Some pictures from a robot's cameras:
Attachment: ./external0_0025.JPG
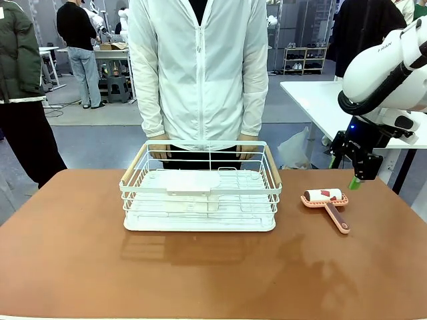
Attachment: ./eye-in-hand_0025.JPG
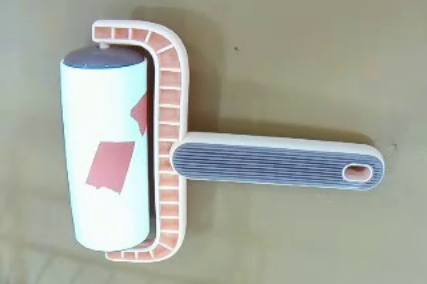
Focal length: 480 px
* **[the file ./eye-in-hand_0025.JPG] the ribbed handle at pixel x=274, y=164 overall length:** 111 mm
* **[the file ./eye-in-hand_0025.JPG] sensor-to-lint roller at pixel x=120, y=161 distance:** 235 mm
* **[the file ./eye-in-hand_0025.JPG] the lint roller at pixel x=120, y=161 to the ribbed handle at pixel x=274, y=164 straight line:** 78 mm
